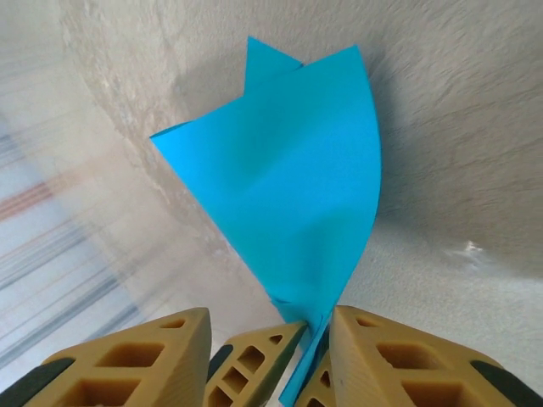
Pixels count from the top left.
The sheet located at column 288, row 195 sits 4.7 inches from the camera.
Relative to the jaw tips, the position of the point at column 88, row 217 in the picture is higher.
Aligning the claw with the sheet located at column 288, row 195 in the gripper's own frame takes 0.2 inches right and 0.8 inches up.
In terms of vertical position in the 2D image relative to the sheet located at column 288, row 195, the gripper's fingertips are further down.
